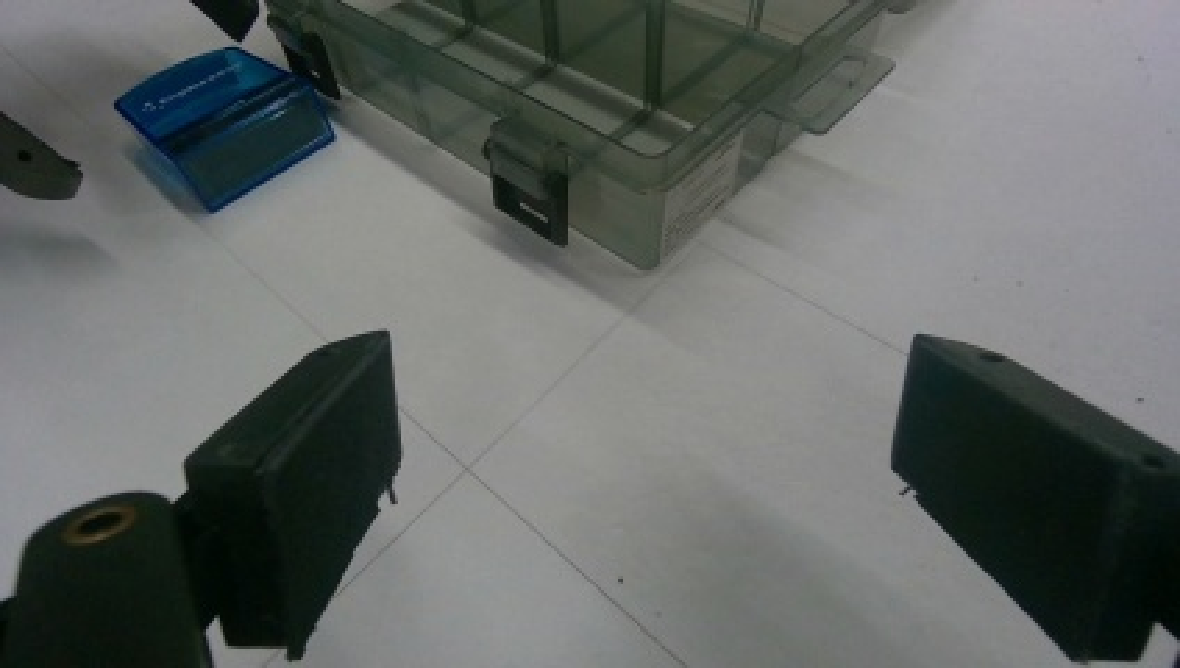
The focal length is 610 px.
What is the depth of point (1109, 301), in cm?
16.7
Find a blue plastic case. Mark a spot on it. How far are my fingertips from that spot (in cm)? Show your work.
Where the fingertips would meet: pixel (636, 368), depth ~ 11.2 cm
Blue plastic case: pixel (226, 112), depth ~ 19.7 cm
Forward = object depth - fingertip depth = 19.7 - 11.2 = 8.5 cm
Right of the fingertips ~ -12.7 cm
Down from the fingertips ~ -7.9 cm
Distance = sqrt(forward**2 + right**2 + down**2) = sqrt(8.5**2 + (-12.7)**2 + (-7.9)**2) = 17.2 cm
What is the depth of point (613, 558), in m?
0.130
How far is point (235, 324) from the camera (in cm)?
17.1
